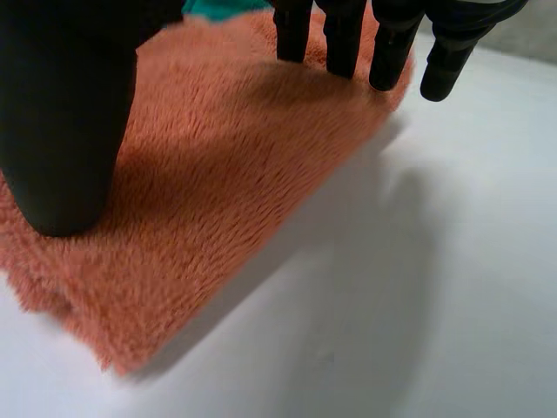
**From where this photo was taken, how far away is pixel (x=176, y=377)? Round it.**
12 centimeters

